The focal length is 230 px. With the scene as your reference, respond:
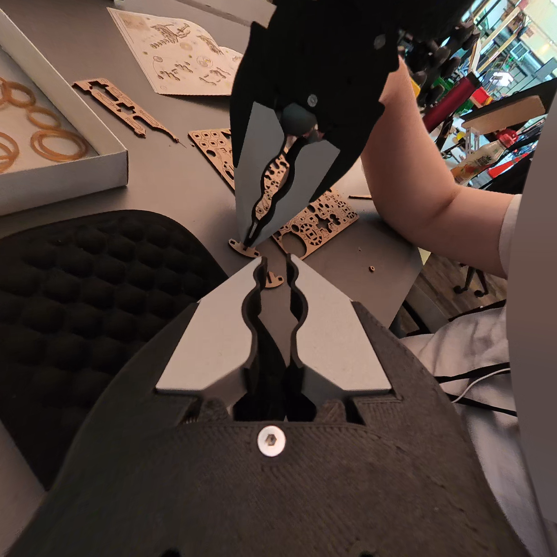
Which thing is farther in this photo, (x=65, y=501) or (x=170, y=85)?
(x=170, y=85)

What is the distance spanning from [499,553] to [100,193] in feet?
0.796

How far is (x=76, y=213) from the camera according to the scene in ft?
0.522

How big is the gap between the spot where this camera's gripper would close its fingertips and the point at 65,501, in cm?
12.9

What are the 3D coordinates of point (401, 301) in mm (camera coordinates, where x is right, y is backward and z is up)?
(160, -304, -30)

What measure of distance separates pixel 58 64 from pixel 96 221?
18.3cm

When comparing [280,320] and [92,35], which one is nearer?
[280,320]

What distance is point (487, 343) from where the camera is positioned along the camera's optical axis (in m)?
0.281

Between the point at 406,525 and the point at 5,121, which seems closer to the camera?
the point at 406,525

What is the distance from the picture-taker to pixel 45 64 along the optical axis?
6.45 inches

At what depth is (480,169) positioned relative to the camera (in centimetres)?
75.7

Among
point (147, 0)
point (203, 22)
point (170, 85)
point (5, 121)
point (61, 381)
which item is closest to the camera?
point (61, 381)

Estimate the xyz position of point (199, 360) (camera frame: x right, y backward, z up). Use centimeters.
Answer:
(-2.4, -7.2, -2.5)

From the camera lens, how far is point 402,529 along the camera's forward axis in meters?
0.039

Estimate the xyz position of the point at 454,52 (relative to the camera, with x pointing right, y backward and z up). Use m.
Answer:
(0.679, -0.900, 0.872)

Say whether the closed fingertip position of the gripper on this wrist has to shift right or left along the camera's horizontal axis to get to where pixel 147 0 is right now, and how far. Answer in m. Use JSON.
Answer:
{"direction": "left", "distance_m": 0.184}

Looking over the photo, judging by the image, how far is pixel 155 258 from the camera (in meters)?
0.153

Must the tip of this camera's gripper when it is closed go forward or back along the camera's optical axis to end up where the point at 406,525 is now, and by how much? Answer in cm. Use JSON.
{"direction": "back", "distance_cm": 11.3}

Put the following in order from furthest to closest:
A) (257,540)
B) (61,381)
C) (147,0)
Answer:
(147,0), (61,381), (257,540)

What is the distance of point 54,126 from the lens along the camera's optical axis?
177mm

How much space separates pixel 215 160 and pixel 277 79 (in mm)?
132

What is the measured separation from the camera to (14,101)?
0.558 feet

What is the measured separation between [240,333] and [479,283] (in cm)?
295.8

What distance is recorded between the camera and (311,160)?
162mm

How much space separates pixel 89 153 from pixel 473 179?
4.227 m

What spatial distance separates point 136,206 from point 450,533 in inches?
8.82

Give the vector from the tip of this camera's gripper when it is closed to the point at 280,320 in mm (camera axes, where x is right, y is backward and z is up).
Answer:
(2, -49, -50)
